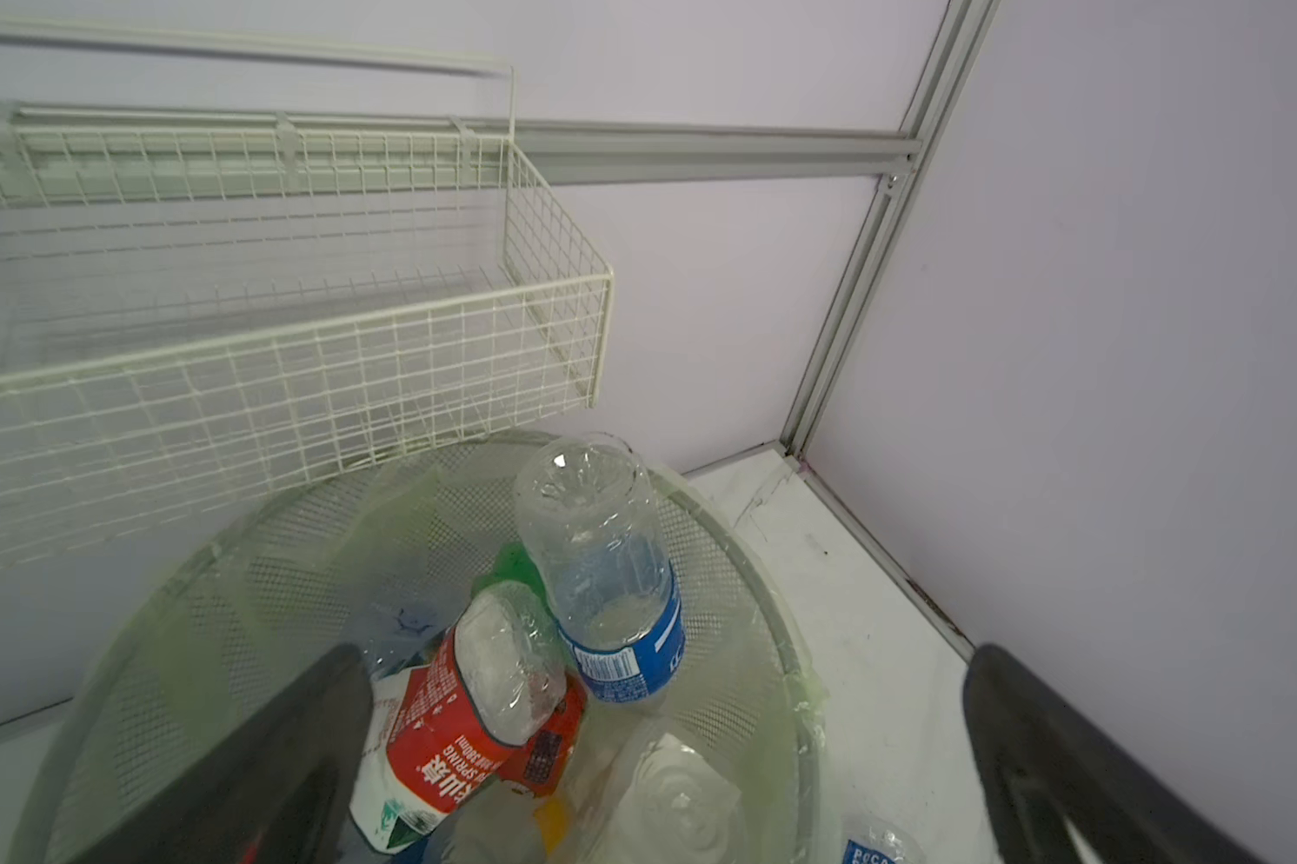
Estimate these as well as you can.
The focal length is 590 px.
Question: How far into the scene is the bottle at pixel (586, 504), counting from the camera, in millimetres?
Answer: 296 mm from the camera.

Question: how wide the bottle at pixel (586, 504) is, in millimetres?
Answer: Around 61 mm, I'd say.

